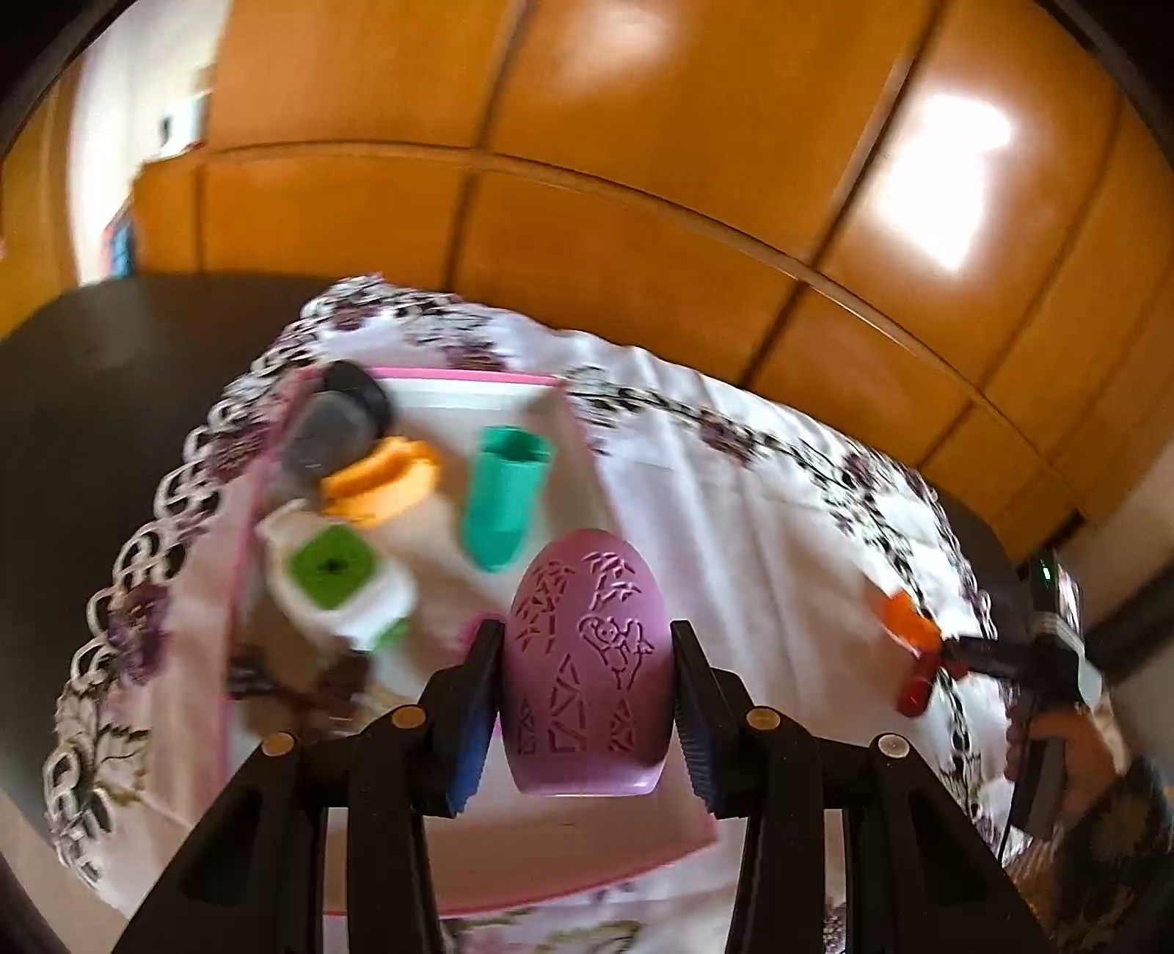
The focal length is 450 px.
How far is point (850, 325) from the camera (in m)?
0.458
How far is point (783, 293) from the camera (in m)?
0.442
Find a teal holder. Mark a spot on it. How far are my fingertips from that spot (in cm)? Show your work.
Where the fingertips would meet: at (583, 630), depth ≈ 13.1 cm
Teal holder: at (511, 465), depth ≈ 20.5 cm
Forward = object depth − fingertip depth = 20.5 − 13.1 = 7.4 cm
Right of the fingertips ≈ -3.3 cm
Down from the fingertips ≈ -5.6 cm
Straight-line distance = √(forward² + right² + down²) = √(7.4² + (-3.3)² + (-5.6)²) = 9.8 cm
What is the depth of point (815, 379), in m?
0.521
